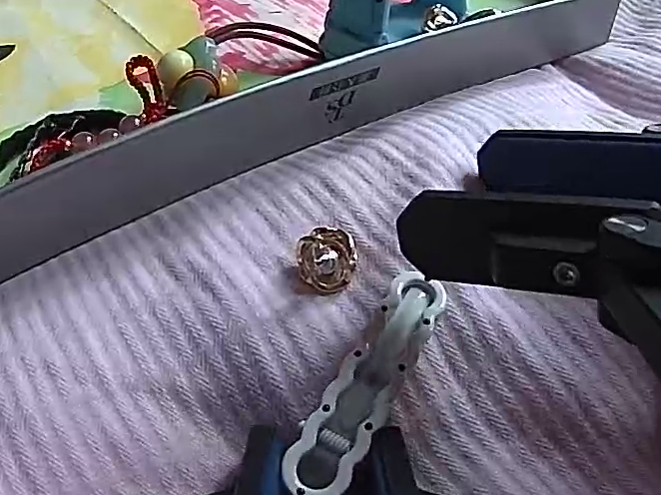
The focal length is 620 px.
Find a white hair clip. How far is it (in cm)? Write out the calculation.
Pixel: (366, 385)
Endpoints: (336, 376), (392, 409)
Size in pixels = √((392 − 336)² + (409 − 376)²) = 65 px
Real size ≈ 1.3 cm
Distance = focal length × real size ÷ size in pixels = 620 × 1.3 ÷ 65 = 12.4 cm
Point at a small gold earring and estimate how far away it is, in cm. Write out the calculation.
Pixel: (327, 262)
Endpoints: (296, 260), (356, 260)
Size in pixels = 356 − 296 = 60 px
Real size ≈ 1.4 cm
Distance = focal length × real size ÷ size in pixels = 620 × 1.4 ÷ 60 = 14.5 cm
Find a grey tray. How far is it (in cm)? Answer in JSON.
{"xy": [144, 175], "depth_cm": 14.5}
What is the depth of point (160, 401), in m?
0.117
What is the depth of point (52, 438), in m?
0.110
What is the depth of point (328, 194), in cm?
15.7
